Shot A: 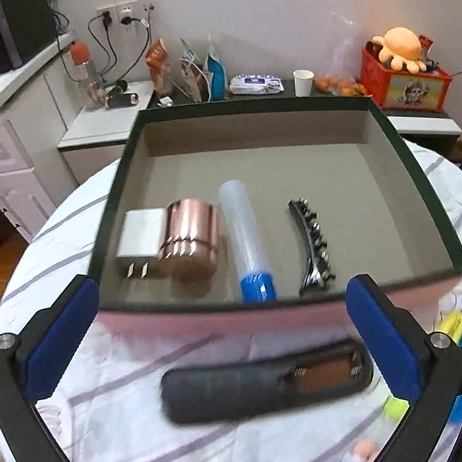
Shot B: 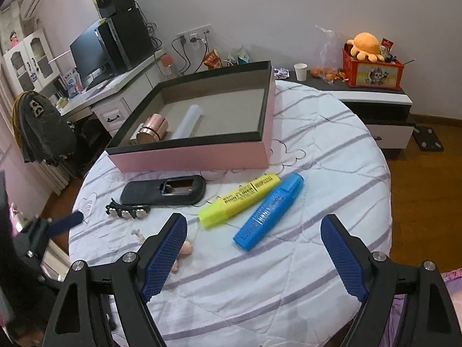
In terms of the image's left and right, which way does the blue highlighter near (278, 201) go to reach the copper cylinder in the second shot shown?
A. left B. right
A. left
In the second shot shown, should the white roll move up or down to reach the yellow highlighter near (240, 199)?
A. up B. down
B. down
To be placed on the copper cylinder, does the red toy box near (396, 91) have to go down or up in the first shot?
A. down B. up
A. down
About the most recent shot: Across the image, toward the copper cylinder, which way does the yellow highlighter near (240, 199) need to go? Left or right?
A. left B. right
A. left
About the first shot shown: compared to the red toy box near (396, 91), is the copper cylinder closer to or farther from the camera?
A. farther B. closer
B. closer
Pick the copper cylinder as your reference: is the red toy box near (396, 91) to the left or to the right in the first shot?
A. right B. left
A. right
